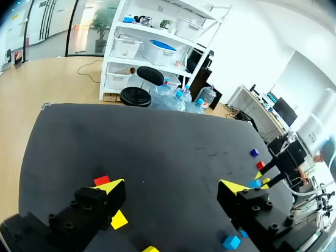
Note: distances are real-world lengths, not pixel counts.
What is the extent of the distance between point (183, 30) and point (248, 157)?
4.541 feet

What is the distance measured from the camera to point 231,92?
100.59 inches

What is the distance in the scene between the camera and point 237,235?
0.734 ft

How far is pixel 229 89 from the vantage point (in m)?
2.496

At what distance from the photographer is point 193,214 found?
0.815 ft

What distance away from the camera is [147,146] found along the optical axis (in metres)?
0.347

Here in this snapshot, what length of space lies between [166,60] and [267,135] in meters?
2.773

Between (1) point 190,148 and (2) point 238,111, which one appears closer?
(1) point 190,148

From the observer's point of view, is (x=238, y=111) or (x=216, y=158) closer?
(x=216, y=158)

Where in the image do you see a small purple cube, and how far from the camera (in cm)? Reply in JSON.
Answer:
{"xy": [254, 152], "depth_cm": 51.3}

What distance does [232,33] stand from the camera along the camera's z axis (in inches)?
64.85

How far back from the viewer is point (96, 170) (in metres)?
0.241

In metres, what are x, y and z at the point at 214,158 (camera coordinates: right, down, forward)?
(0.162, 0.112, 0.412)

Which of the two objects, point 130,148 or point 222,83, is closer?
point 130,148

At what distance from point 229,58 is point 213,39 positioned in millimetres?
1018

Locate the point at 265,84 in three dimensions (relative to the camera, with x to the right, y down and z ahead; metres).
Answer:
(2.401, -1.090, 2.413)

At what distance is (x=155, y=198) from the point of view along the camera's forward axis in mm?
253
